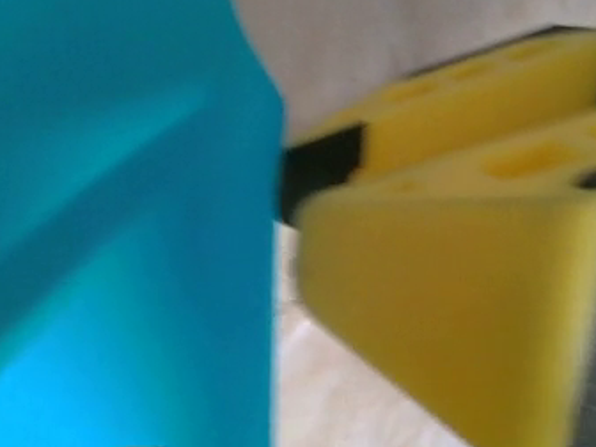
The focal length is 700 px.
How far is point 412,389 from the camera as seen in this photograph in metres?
0.084

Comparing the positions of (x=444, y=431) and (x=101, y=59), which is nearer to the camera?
(x=101, y=59)

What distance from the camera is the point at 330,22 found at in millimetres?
160

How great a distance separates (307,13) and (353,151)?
0.150 feet

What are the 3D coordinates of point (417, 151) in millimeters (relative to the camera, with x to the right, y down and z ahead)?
(21, -13, 126)

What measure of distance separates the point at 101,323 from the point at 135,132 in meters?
0.036

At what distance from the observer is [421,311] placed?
0.081m

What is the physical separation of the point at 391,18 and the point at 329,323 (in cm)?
10.9

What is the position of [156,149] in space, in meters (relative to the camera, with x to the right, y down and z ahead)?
(-0.027, -0.014, 0.130)

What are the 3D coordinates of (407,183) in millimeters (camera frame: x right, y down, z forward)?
(13, -5, 86)

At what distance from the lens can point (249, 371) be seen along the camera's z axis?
0.525ft

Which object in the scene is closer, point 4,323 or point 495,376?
point 495,376

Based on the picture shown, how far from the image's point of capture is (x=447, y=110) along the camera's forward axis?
0.407 ft

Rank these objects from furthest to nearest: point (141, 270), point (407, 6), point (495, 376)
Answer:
point (407, 6) > point (141, 270) > point (495, 376)

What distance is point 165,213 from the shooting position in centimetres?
13.4

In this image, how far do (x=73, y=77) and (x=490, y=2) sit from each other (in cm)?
14.2

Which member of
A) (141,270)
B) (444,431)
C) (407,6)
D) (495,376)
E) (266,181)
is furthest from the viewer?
(444,431)

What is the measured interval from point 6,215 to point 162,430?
59 millimetres

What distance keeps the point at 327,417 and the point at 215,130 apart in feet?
0.291

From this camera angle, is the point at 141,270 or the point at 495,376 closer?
the point at 495,376

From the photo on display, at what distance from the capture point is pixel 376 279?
0.084 m

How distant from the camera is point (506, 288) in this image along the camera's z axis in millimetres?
73

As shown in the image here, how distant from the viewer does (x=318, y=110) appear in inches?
6.39
